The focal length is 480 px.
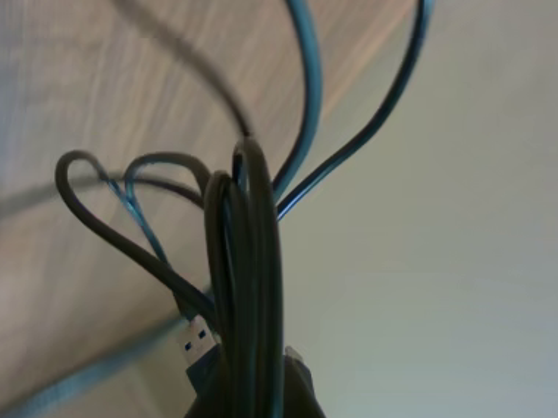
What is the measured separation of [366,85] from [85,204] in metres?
0.287

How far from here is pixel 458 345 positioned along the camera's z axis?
0.492m

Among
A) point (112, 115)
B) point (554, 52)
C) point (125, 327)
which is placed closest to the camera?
point (112, 115)

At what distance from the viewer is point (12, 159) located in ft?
0.871

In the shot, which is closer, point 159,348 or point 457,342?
point 457,342

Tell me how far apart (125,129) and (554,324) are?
38.9cm

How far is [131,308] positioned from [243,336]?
2.101 ft

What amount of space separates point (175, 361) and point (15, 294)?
0.586 metres

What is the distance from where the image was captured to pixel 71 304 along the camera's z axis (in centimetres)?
51.1

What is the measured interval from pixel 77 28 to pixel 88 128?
0.077 meters

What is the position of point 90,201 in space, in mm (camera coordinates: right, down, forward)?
(-144, -6, 357)

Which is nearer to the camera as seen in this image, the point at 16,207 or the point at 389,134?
the point at 16,207

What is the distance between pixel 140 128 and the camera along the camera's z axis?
0.320 meters

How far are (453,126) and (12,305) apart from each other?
1.415ft

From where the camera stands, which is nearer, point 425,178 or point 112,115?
point 112,115

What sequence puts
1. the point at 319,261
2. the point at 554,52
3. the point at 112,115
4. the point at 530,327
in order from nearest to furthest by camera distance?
the point at 112,115 → the point at 554,52 → the point at 530,327 → the point at 319,261

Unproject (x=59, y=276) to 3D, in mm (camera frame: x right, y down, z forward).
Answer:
(-205, 63, 435)

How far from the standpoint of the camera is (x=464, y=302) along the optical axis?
47.5 cm

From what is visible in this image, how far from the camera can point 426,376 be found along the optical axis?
1.746 ft

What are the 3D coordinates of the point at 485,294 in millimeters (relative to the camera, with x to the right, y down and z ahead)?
(195, 81, 457)

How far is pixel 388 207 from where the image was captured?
502mm

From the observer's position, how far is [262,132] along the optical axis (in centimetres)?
44.2

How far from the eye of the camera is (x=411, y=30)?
1.409 ft
